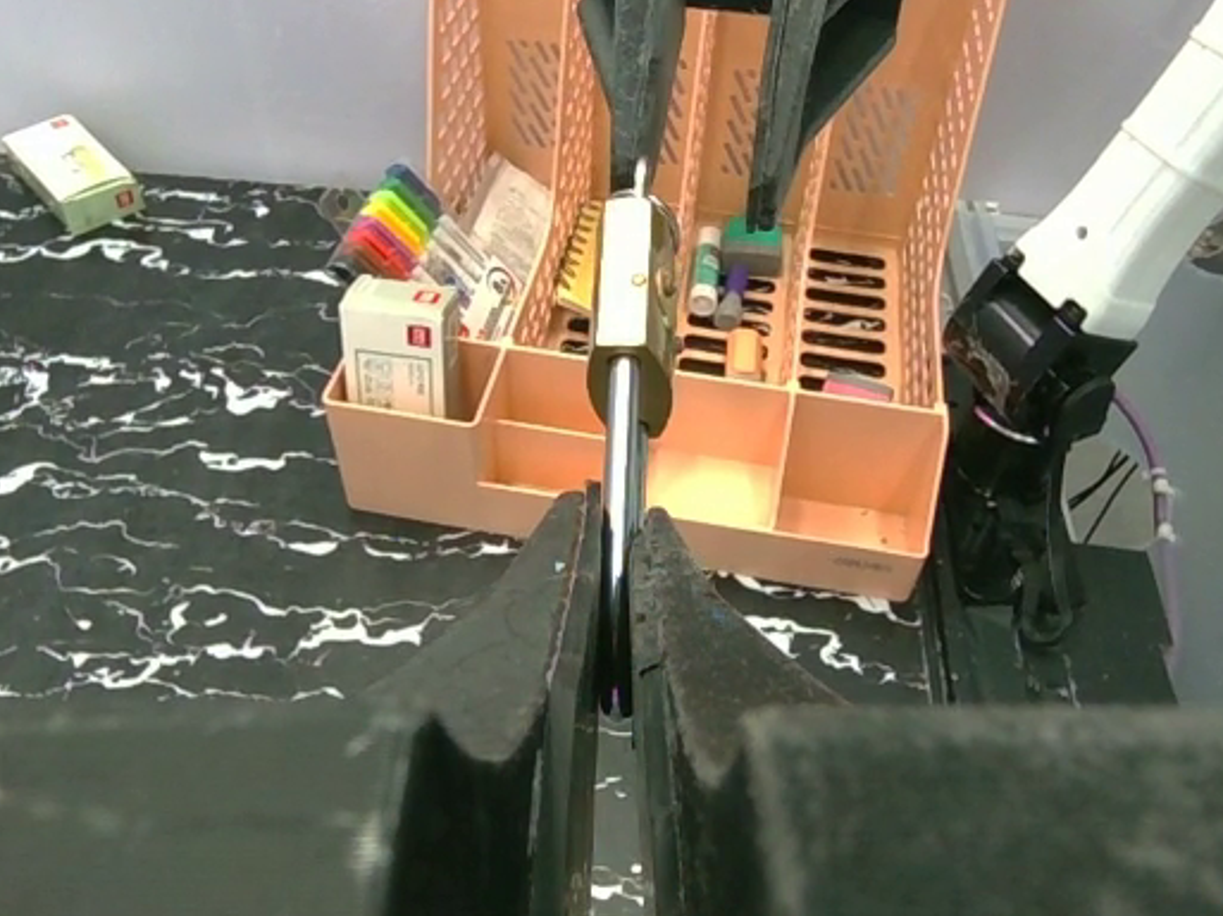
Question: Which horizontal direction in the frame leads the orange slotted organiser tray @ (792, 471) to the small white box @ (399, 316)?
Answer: left

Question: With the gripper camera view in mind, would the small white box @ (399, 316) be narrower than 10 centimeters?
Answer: Yes

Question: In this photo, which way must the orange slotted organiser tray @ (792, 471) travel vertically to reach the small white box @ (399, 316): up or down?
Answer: up

